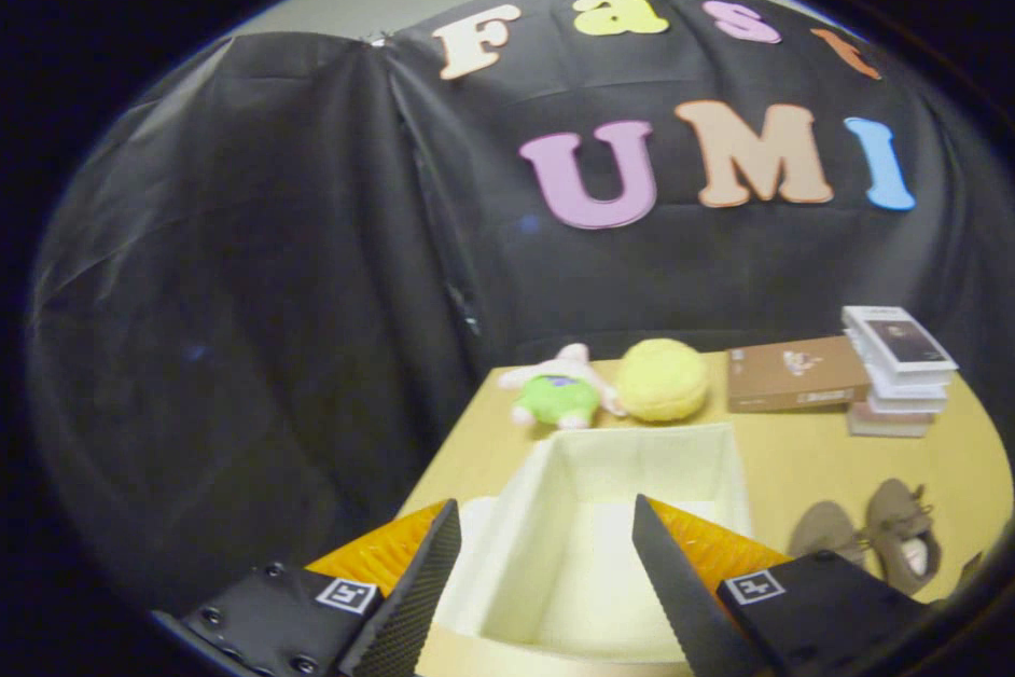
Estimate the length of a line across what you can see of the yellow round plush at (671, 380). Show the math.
Physical size ≈ 16.0 cm
Edge pixels: (615, 380), (708, 380)
Size in pixels = 708 - 615 = 93 px
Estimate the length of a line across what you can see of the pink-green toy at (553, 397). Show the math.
Physical size ≈ 17.7 cm
Edge pixels: (510, 416), (601, 378)
Size in pixels = √((601 - 510)² + (416 - 378)²) = 99 px
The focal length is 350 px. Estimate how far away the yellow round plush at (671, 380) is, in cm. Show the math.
Distance = focal length · physical size / size in pixels = 350 · 16.0 / 93 = 60.2 cm
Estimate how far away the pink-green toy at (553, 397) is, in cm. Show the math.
Distance = focal length · physical size / size in pixels = 350 · 17.7 / 99 = 62.6 cm
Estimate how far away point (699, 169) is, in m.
0.661
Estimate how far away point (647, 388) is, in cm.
55.9
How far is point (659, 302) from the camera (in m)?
0.906
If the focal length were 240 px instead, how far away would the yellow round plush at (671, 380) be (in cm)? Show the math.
Distance = focal length · physical size / size in pixels = 240 · 16.0 / 93 = 41.3 cm
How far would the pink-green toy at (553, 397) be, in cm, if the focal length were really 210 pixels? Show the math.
Distance = focal length · physical size / size in pixels = 210 · 17.7 / 99 = 37.5 cm
